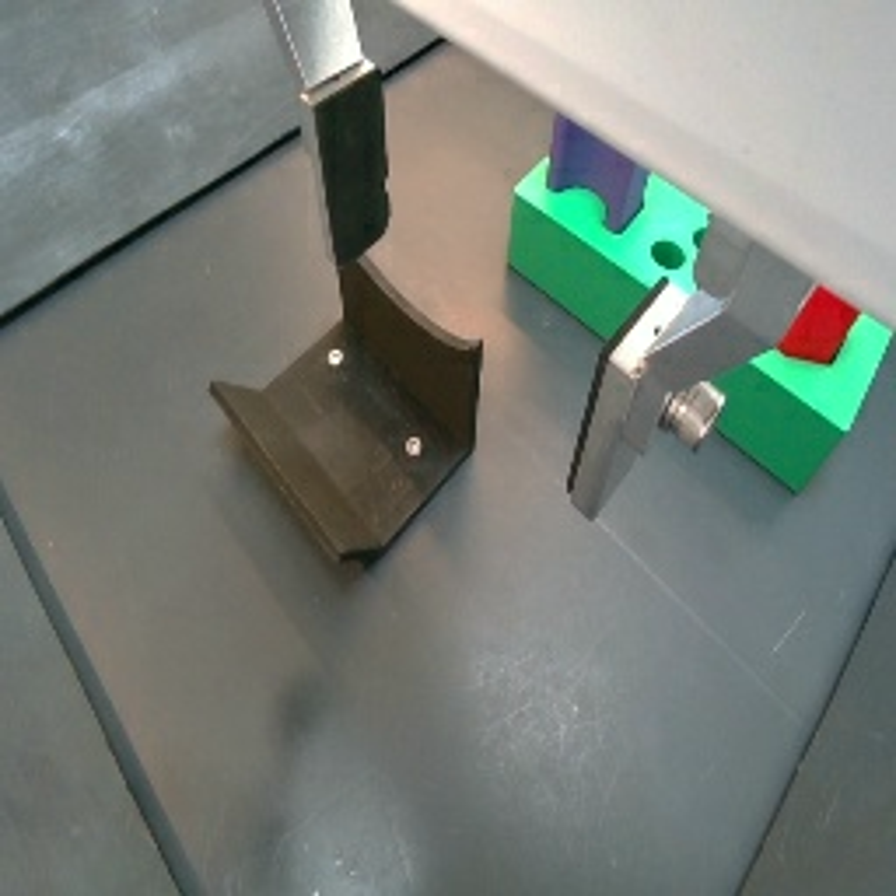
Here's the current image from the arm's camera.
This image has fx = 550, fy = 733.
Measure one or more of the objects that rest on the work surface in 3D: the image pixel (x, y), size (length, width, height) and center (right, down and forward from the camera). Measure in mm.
- black plastic bracket: [365, 425]; [119, 107, 61]; [-61, -19, 322] mm

